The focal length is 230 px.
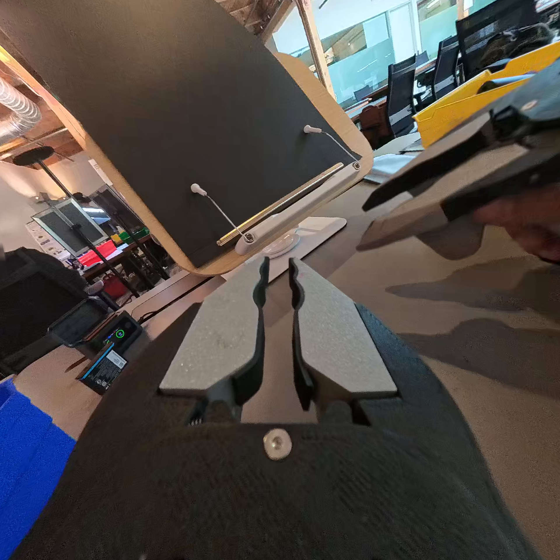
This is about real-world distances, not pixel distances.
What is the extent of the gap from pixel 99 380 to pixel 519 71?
0.797 m

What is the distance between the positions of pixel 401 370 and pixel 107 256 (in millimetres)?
2665

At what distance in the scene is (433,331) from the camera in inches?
7.17

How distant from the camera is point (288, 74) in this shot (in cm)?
35.5

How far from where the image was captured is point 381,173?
52.0 centimetres

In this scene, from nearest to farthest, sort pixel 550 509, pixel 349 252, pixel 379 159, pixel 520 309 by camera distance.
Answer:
pixel 550 509
pixel 520 309
pixel 349 252
pixel 379 159

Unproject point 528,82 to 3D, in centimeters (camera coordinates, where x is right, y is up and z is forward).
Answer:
(15.1, 12.0, 14.2)

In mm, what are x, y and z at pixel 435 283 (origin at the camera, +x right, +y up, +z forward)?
(145, -3, 220)

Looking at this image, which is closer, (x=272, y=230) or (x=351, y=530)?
(x=351, y=530)

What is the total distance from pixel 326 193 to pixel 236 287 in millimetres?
245

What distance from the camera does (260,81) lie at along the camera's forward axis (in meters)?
0.340

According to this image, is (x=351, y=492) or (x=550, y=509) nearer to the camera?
(x=351, y=492)

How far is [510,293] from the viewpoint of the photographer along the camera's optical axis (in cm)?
18.0

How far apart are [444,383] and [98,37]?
536mm

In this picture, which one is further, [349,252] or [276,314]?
[349,252]

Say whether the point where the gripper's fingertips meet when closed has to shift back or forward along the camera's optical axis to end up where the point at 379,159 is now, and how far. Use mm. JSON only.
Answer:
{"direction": "forward", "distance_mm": 435}

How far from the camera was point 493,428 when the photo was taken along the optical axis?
124mm

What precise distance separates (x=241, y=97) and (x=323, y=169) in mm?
151

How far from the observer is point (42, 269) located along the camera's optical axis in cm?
114.4

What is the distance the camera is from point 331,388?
66 millimetres

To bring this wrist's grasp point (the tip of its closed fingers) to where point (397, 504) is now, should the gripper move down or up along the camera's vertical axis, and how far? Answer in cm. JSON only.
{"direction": "down", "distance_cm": 5.4}

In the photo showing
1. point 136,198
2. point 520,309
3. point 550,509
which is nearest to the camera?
point 550,509

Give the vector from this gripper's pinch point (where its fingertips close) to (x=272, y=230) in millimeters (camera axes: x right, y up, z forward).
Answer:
(-8, 43, 122)

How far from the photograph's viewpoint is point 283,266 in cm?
37.4

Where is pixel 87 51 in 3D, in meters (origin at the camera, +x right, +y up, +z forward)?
(-0.243, 0.288, 0.295)

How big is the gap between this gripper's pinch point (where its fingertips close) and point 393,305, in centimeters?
13.1

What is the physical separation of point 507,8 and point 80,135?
5.128 meters
